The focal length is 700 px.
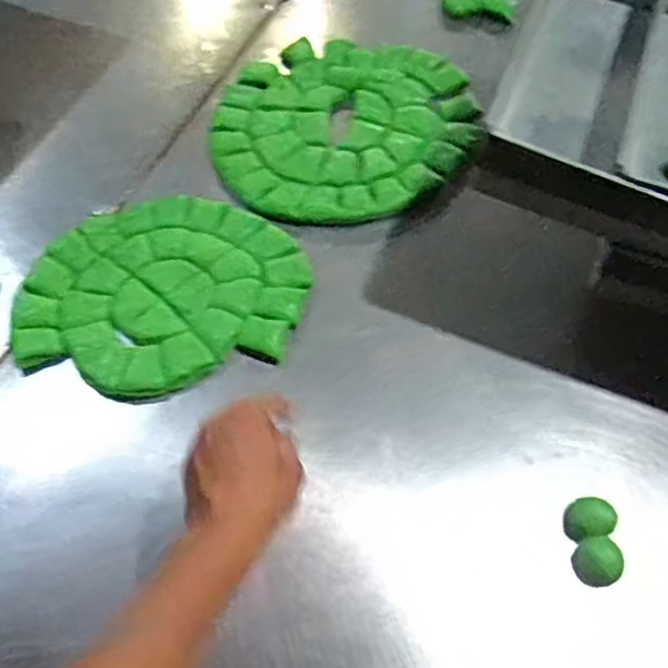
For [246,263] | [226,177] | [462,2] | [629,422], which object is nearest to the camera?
[629,422]

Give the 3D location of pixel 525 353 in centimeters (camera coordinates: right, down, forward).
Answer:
(17.7, 1.8, 64.4)

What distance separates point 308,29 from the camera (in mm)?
952

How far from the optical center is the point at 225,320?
2.134ft

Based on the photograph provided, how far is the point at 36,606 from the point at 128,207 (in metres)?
0.405

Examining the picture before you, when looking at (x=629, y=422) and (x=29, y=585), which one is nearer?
(x=29, y=585)

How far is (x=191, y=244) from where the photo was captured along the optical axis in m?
0.697

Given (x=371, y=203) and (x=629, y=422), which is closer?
(x=629, y=422)

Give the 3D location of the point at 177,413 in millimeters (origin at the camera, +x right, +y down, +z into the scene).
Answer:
(-136, 69, 606)

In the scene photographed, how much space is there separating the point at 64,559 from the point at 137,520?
0.200ft

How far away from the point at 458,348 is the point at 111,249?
0.359 m

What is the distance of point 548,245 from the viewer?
604 millimetres

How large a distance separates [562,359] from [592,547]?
17.0cm

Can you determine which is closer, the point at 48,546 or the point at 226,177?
the point at 48,546

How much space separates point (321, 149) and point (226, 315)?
238 mm

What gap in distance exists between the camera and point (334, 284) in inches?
26.46

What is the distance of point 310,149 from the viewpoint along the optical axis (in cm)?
77.1

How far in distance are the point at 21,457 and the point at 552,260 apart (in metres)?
0.487

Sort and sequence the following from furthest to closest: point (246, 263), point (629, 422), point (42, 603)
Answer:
point (246, 263)
point (629, 422)
point (42, 603)

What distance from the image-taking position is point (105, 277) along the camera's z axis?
682 mm

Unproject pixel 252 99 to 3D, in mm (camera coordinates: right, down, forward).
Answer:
(-99, -286, 852)

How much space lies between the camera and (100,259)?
696 millimetres

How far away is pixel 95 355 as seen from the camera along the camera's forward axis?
0.634 metres
